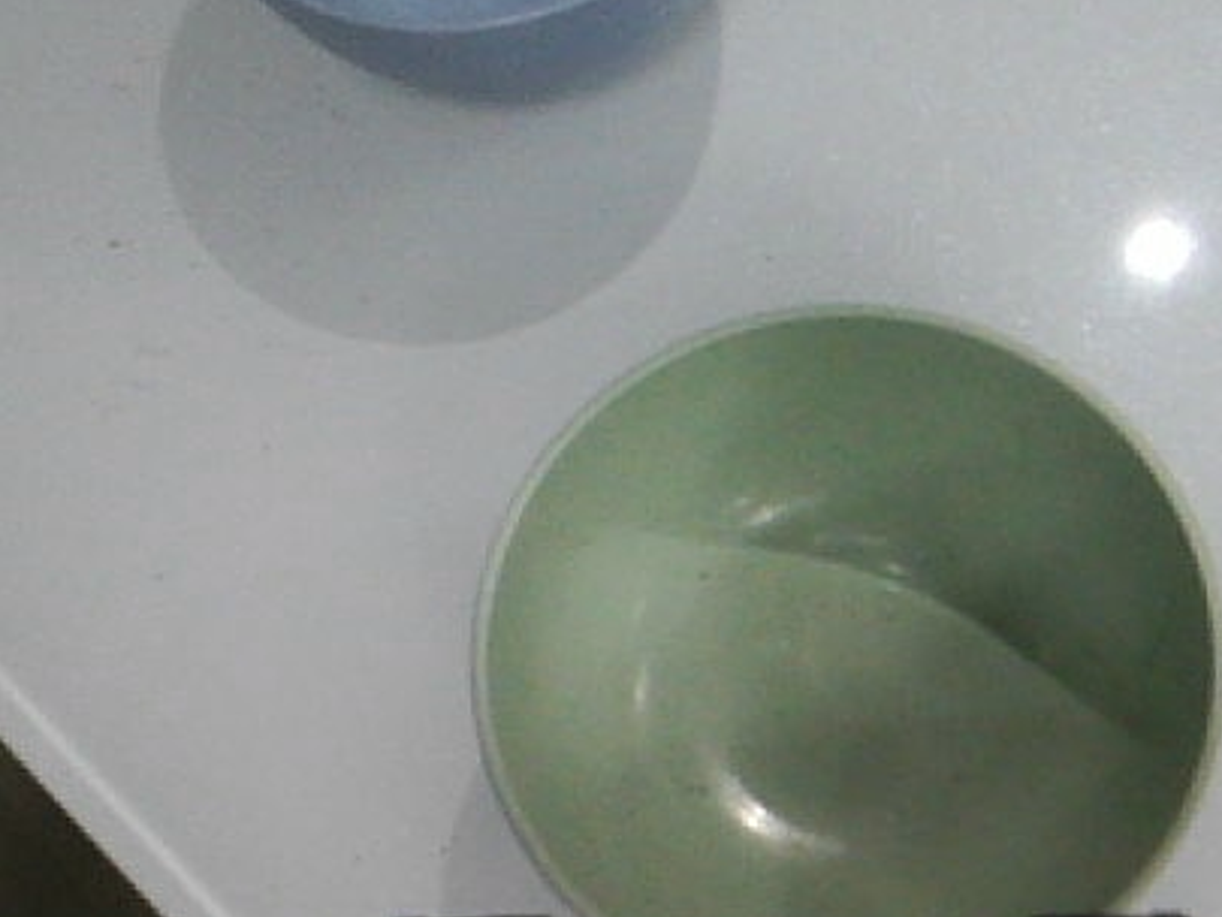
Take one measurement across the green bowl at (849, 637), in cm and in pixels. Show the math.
Real size ≈ 12.7 cm
Edges: (538, 858), (1145, 464)
Apparent size = √((1145 − 538)² + (858 − 464)²) = 724 px
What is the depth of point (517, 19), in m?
0.302
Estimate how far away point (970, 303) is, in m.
0.347
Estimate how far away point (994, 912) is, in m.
0.273
